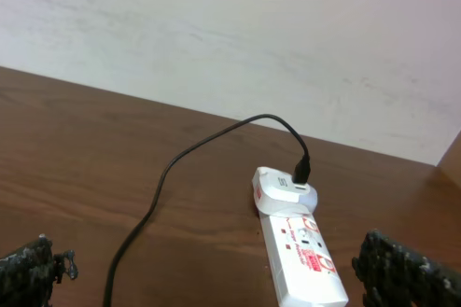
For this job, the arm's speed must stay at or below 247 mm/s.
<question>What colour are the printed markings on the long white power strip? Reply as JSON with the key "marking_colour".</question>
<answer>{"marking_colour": "red"}</answer>
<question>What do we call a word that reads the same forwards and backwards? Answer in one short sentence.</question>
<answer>It is called a palindrome.</answer>
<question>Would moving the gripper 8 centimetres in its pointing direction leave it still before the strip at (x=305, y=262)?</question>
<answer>yes</answer>
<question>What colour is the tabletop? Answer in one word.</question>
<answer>Brown</answer>
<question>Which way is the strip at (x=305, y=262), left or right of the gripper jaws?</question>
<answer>right</answer>
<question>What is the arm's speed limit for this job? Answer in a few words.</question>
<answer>247 mm/s</answer>
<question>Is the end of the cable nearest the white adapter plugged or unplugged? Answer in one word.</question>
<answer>Plugged</answer>
